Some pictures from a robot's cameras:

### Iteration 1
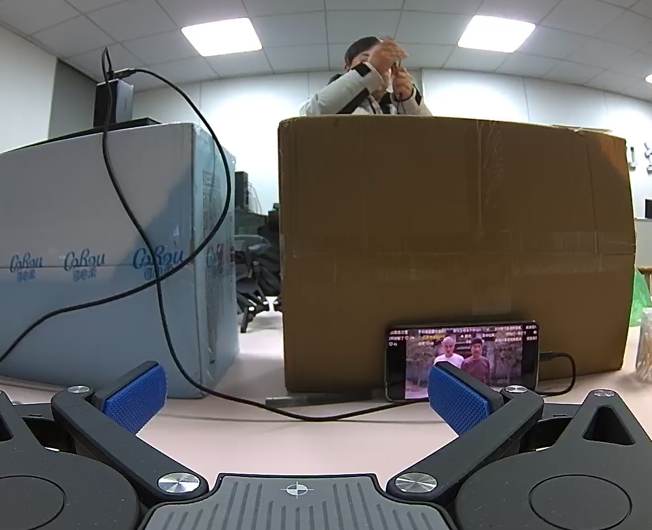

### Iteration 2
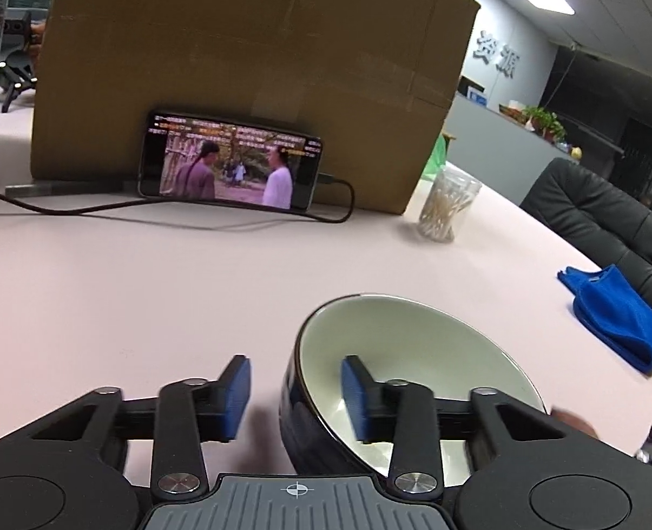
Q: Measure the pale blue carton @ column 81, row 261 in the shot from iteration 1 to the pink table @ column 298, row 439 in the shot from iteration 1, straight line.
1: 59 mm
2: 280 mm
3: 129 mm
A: 2
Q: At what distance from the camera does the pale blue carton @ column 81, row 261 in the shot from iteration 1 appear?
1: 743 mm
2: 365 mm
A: 2
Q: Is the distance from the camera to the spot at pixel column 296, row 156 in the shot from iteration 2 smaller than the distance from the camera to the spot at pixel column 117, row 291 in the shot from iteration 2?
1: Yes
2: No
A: 2
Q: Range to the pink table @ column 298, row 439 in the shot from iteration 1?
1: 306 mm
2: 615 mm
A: 1
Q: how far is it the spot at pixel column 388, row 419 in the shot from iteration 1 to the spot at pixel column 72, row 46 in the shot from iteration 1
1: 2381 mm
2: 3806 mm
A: 2
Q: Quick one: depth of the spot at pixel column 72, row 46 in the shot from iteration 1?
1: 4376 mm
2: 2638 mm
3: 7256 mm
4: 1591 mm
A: 2
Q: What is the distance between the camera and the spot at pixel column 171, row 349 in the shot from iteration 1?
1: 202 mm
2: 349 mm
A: 2
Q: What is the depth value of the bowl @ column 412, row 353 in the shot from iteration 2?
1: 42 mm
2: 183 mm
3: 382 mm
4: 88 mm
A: 2
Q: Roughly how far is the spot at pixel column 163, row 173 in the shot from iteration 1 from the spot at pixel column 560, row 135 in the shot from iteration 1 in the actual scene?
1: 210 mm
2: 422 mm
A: 2
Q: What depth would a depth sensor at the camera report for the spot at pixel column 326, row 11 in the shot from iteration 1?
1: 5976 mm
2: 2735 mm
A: 2
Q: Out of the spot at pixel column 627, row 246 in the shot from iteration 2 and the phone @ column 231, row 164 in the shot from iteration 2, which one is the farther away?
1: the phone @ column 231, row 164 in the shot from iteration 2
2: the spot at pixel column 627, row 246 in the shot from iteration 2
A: 2
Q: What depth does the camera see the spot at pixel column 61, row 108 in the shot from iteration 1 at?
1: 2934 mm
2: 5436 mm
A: 1
